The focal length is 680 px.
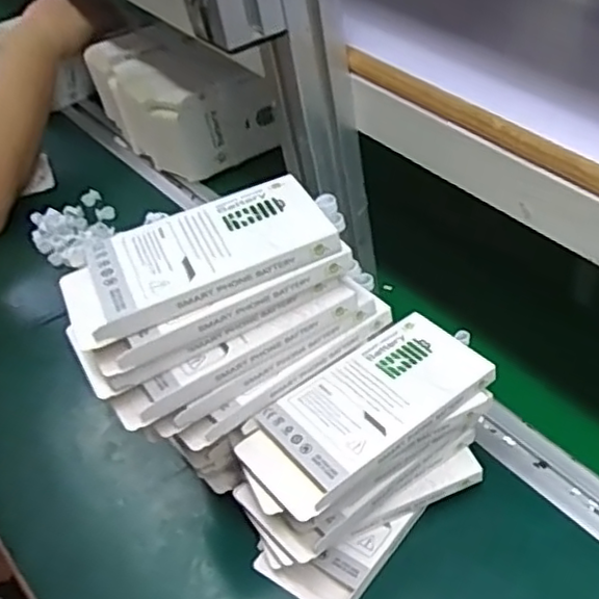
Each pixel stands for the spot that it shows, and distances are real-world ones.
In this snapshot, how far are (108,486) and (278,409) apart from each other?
0.573 feet

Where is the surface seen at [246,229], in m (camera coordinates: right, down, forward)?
(-0.027, -0.037, 0.419)

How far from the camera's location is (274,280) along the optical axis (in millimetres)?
395

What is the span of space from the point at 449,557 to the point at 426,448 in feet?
0.260

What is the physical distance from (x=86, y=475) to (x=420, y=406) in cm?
27.1

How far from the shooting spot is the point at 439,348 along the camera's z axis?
42.7 cm

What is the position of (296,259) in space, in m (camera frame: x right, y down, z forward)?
(0.001, -0.019, 0.396)

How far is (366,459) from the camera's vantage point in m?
0.376

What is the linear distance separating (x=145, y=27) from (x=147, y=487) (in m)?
0.595

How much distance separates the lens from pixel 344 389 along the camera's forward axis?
419 mm

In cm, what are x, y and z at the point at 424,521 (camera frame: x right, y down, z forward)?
(8.6, 15.4, 44.1)

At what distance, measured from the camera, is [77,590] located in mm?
450

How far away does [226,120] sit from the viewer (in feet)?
2.504

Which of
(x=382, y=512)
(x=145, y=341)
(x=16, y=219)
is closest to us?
(x=145, y=341)

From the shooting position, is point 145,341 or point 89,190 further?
point 89,190

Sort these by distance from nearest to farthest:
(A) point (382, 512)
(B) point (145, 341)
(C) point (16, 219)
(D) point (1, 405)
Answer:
(B) point (145, 341) < (A) point (382, 512) < (D) point (1, 405) < (C) point (16, 219)

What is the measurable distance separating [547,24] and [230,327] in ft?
1.137

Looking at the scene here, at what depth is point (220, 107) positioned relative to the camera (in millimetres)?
753

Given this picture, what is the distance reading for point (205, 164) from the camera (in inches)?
30.72

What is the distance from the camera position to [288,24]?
1.391 feet

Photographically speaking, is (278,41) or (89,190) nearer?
(278,41)

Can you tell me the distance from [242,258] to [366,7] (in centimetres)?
24.0

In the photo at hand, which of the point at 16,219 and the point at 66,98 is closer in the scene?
the point at 16,219
